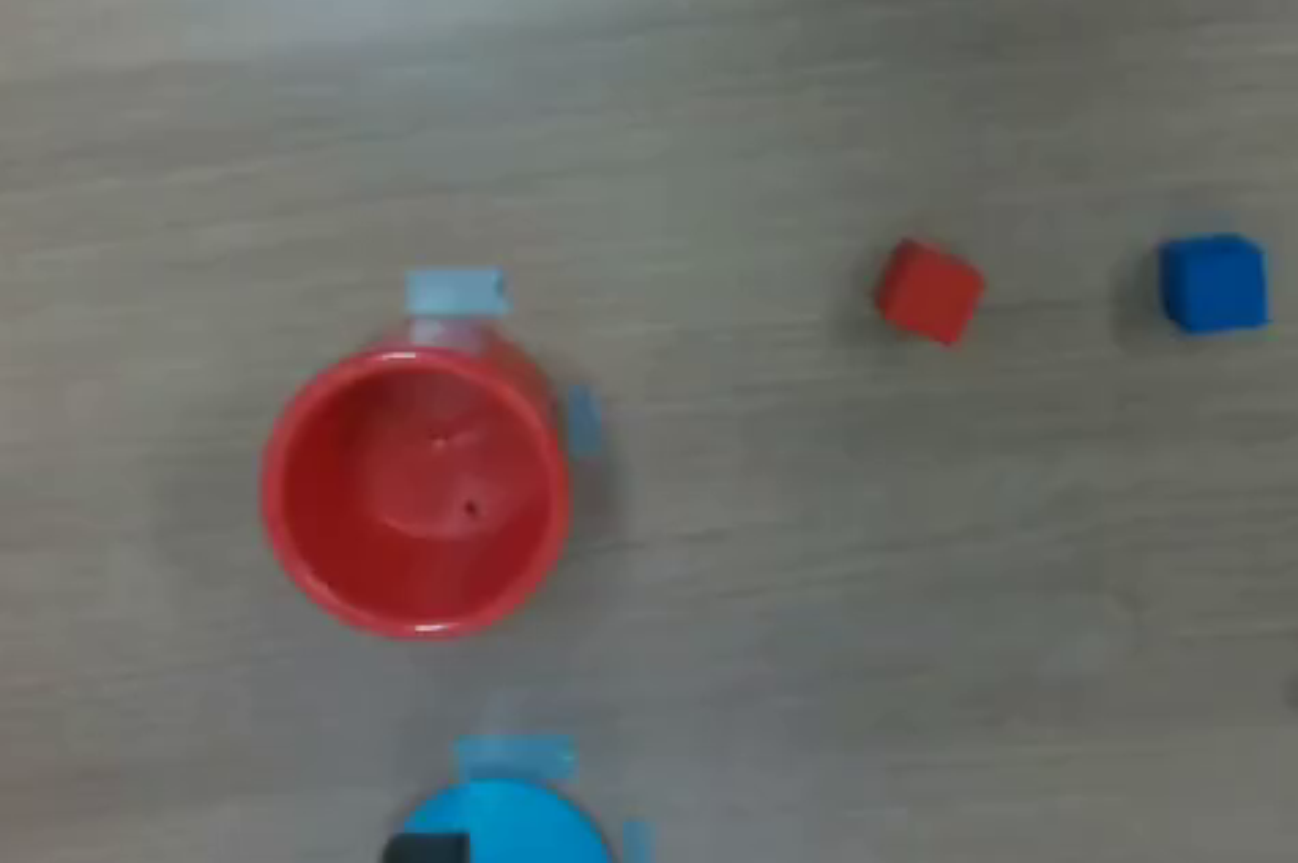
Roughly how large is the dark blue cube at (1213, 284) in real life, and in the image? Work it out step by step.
True size ≈ 3.2 cm
Endpoints: (1209, 235), (1217, 330)
Apparent size = √((1217 - 1209)² + (330 - 235)²) = 95 px
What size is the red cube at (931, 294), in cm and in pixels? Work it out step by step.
True size ≈ 3.1 cm
Endpoints: (883, 273), (970, 311)
Apparent size = √((970 - 883)² + (311 - 273)²) = 95 px
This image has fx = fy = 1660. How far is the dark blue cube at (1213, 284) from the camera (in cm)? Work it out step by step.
Depth = focal length × true size / apparent size = 1660 × 3.2 / 95 = 55.9 cm
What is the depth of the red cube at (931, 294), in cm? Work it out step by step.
Depth = focal length × true size / apparent size = 1660 × 3.1 / 95 = 54.2 cm
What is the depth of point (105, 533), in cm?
59.6
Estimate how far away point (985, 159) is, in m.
0.56
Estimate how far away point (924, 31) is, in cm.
54.7
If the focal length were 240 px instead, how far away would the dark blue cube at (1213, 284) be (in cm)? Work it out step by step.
Depth = focal length × true size / apparent size = 240 × 3.2 / 95 = 8.1 cm
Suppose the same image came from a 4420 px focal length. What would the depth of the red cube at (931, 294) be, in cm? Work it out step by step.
Depth = focal length × true size / apparent size = 4420 × 3.1 / 95 = 144.2 cm
